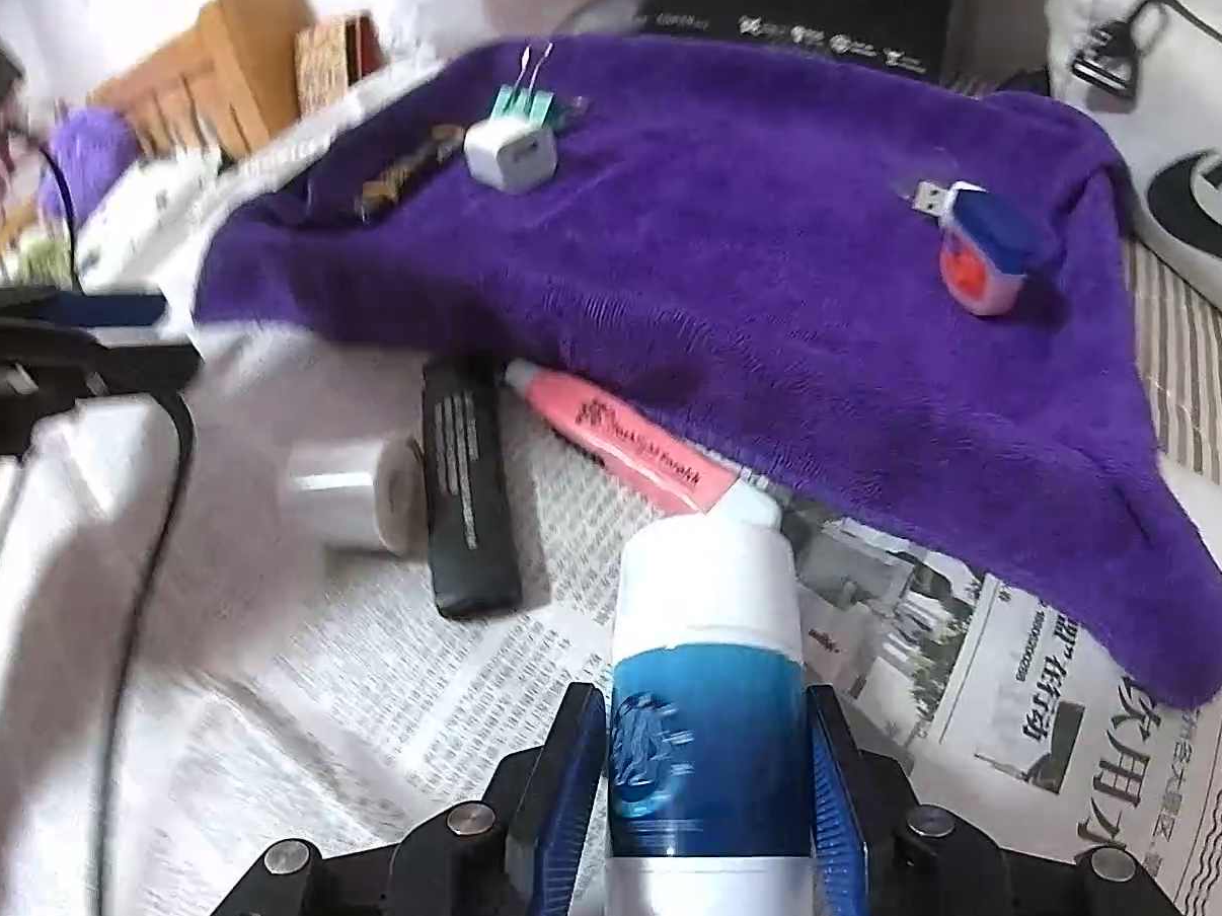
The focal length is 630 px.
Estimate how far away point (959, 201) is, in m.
0.162
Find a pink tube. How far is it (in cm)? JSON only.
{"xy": [632, 442], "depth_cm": 15.1}
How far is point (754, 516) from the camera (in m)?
0.139
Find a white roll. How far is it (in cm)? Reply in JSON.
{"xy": [349, 492], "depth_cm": 13.0}
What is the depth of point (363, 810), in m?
0.116
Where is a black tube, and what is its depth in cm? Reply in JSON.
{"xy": [467, 487], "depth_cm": 14.5}
